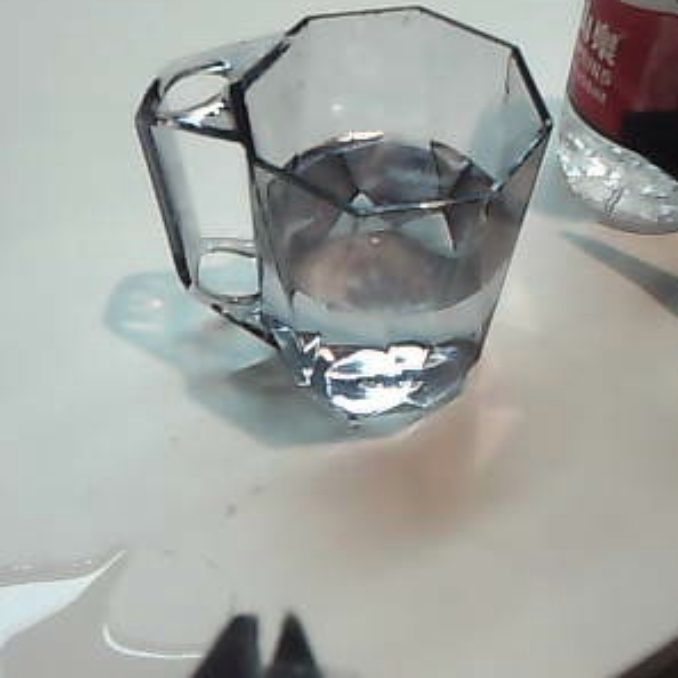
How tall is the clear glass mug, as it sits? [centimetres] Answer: Approx. 10.1 cm.
